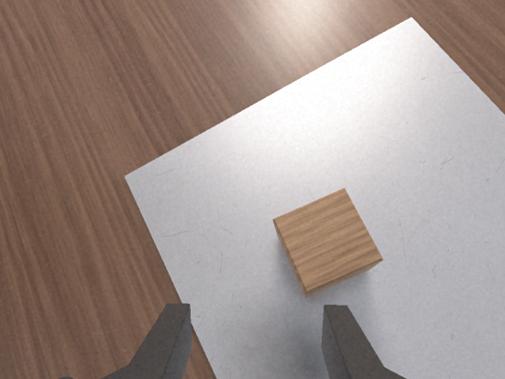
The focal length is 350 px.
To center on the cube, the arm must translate right.
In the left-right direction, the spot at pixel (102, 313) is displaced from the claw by 8.9 cm left.
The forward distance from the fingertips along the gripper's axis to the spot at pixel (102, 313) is 7.4 cm.
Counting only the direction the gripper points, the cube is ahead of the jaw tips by 4.3 cm.
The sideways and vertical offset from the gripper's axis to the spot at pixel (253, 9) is 0.3 cm left and 14.6 cm up.
